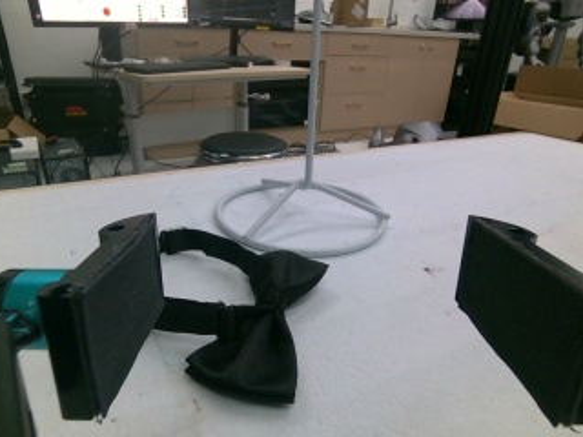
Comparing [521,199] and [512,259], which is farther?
[521,199]

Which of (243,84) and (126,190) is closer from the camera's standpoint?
(126,190)

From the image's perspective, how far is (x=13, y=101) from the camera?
7.536 ft

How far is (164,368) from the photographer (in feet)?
0.558

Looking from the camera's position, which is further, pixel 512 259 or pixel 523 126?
pixel 523 126

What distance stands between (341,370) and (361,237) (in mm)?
134

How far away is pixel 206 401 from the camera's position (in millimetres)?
156

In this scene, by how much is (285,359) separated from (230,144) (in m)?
1.266

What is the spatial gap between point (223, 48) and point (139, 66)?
1.156 metres

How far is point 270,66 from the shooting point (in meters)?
1.855

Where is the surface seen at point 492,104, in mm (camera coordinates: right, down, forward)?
(827, -470, 1668)

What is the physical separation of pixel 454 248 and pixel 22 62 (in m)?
3.072

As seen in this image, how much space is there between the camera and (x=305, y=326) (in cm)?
20.1

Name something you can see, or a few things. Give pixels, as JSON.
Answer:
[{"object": "bow tie", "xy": [245, 315]}]

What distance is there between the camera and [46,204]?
0.321 m

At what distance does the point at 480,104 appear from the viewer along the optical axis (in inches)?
66.01

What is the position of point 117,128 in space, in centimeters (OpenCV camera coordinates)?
(-115.0, -59.4, 254.5)

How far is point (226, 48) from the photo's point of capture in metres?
2.401
